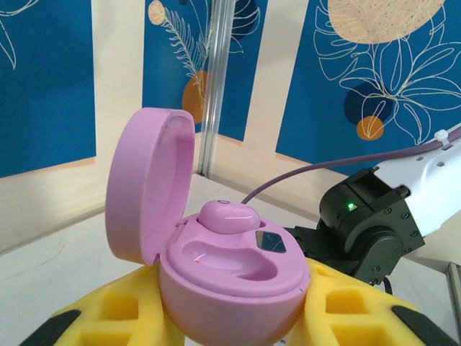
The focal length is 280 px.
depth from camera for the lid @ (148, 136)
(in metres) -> 0.071 metres
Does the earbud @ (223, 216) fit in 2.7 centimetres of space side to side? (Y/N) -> Y
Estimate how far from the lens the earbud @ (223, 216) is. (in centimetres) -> 9.1 centimetres
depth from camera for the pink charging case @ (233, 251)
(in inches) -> 3.2 inches
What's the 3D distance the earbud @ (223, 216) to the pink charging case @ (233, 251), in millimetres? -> 13 millimetres
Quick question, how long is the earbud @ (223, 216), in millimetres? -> 20 millimetres
